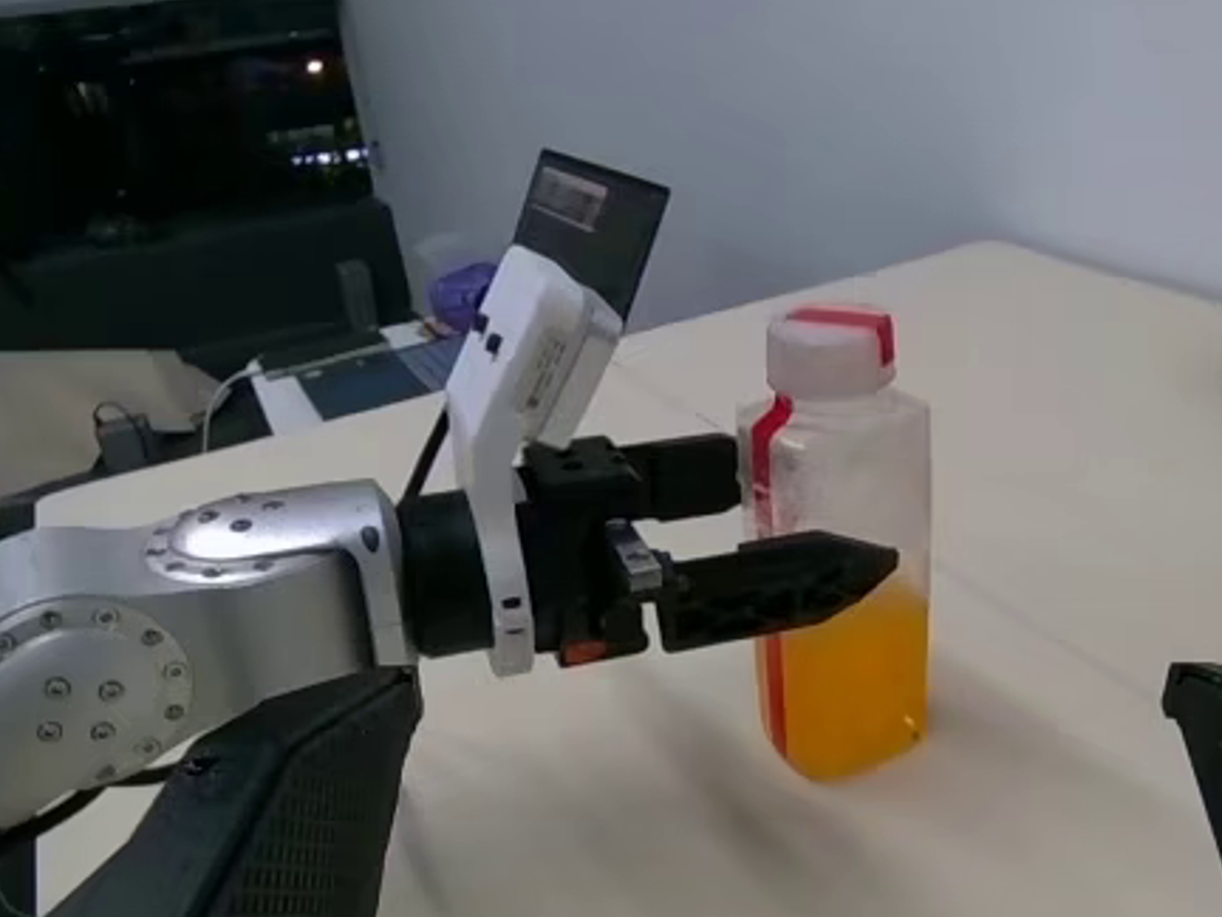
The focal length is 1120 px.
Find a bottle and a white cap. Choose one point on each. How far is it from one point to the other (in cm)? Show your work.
Bottle: pixel (838, 445), depth: about 32.8 cm
White cap: pixel (824, 352), depth: about 32.2 cm
Difference in the image plane: about 2.7 cm
Depth difference = 32.8 - 32.2 = 0.6 cm
Distance = sqrt(difference in the image plane^2 + depth difference^2) = sqrt(2.7^2 + 0.6^2) = 2.8 cm
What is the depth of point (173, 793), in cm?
7.3
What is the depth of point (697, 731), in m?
0.410
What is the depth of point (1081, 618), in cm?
44.6
